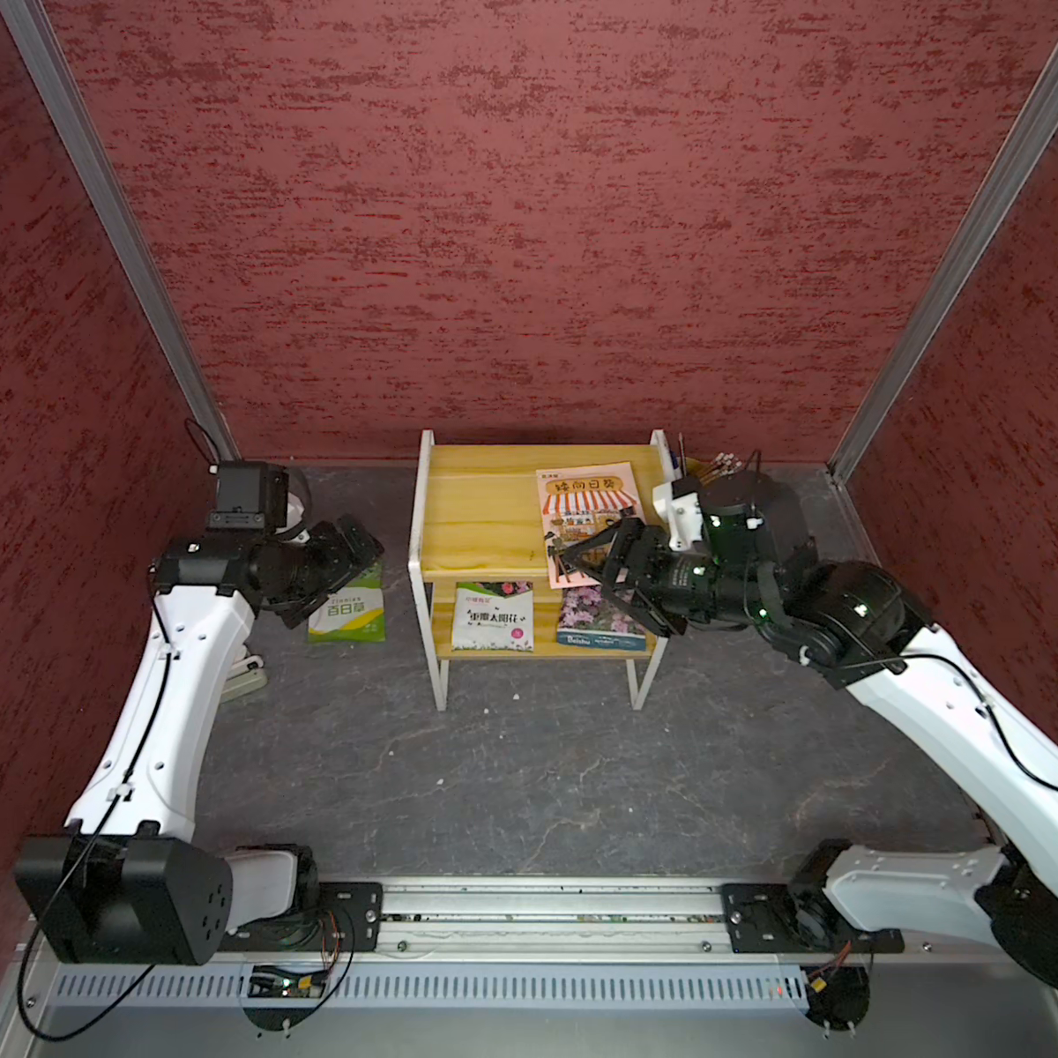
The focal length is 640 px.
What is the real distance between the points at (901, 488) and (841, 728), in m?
0.447
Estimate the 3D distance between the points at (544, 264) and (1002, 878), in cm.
86.8
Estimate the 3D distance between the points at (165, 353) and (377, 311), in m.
0.356
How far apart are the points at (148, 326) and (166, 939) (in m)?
0.893
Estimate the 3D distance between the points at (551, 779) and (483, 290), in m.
0.724
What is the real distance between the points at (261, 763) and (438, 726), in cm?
24.4
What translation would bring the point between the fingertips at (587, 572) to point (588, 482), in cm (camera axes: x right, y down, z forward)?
1.2, -9.9, 8.6
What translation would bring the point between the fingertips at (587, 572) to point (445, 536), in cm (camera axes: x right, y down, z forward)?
-15.1, -3.7, 4.0
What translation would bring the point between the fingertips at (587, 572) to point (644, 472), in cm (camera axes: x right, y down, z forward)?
8.2, -11.3, 10.8
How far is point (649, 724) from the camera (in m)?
0.912
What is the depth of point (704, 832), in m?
0.821
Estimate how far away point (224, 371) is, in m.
1.106
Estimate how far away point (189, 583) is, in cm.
50.0
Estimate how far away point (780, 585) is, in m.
0.471
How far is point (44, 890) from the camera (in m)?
0.379
